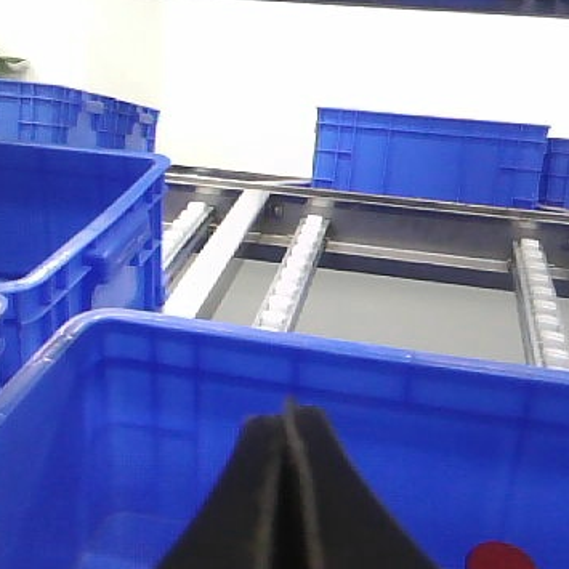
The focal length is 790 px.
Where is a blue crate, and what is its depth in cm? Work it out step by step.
Position in the image: (457, 161)
Endpoints: (316, 147), (540, 167)
Apparent size = sqrt((540 - 316)^2 + (167 - 147)^2) = 225 px
Actual size: about 41.5 cm
Distance = focal length * actual size / apparent size = 790 * 41.5 / 225 = 145.7 cm
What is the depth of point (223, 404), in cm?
51.3
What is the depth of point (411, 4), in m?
2.05
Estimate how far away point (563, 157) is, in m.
1.76
